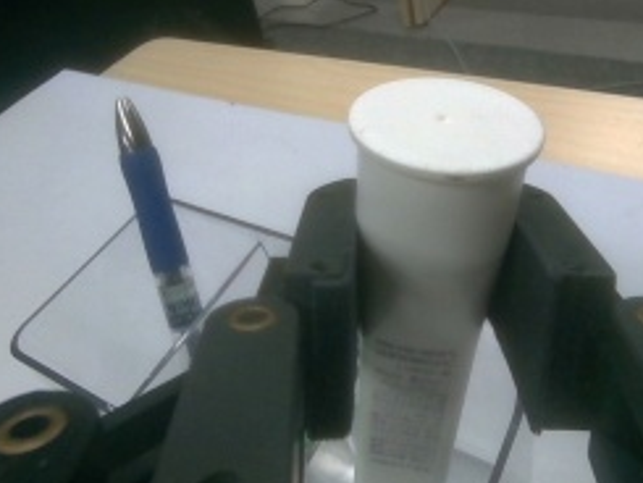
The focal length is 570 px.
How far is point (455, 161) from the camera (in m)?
0.07
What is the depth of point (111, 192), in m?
0.36
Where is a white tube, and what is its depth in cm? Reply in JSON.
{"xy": [447, 135], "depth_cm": 7.8}
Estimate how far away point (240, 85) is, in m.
0.47
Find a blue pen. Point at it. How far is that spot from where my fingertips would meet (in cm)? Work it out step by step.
Where the fingertips would meet: pixel (419, 220), depth ≈ 11.2 cm
Blue pen: pixel (140, 166), depth ≈ 17.1 cm
Forward = object depth − fingertip depth = 17.1 − 11.2 = 5.9 cm
Right of the fingertips ≈ -7.9 cm
Down from the fingertips ≈ -1.3 cm
Straight-line distance = √(forward² + right² + down²) = √(5.9² + (-7.9)² + (-1.3)²) = 9.9 cm
